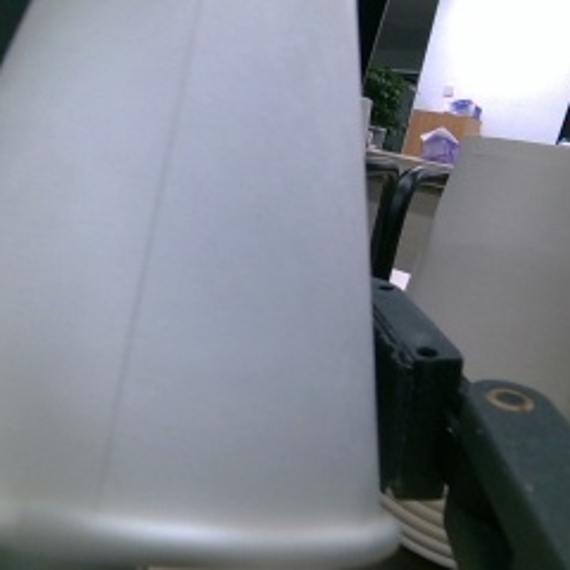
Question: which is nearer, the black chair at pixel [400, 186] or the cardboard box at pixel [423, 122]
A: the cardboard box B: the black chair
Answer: B

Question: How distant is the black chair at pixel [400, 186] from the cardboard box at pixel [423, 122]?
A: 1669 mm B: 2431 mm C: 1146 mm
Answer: B

